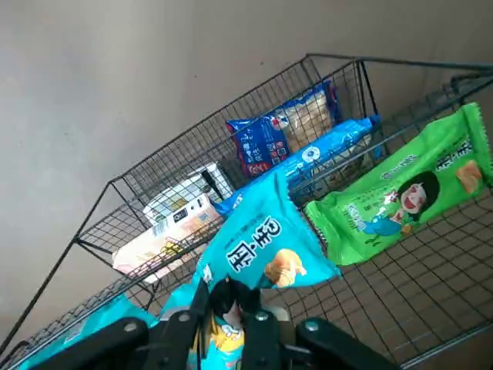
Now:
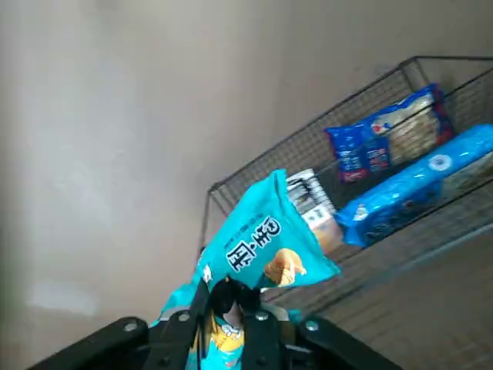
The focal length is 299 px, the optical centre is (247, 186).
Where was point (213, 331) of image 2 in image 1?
moved
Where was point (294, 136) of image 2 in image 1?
[198, 126]
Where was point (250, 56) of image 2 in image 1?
[154, 43]
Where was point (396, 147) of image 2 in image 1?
[293, 141]
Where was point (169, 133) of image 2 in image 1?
[68, 119]
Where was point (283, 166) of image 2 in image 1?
[191, 156]
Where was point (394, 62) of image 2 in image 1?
[296, 57]
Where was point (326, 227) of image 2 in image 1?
[206, 216]
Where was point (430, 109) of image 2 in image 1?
[324, 104]
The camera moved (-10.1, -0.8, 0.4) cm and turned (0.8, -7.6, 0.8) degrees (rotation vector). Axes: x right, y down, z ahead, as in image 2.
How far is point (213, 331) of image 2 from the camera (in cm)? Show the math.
Match in image 1: it moved, so can't triangulate
Estimated depth ≈ 13.5 cm
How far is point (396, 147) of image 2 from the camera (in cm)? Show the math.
Match in image 1: (293, 141)
Lens distortion: small
Without the rotation = (293, 141) rotated by (-0.8, 7.6, -0.8) degrees = (334, 143)
Shift in x = 334 − 396 = -62 px
Pixels from centre = 334 − 247 = 87 px
Depth = (focal length × move right − pixels from centre × move ahead) ÷ shift = (299 × (-10.1) − 87 × 0.4) ÷ (-62) = (-3019.9 − 34.8) ÷ (-62) = -3054.7 ÷ (-62) = 49.3 cm
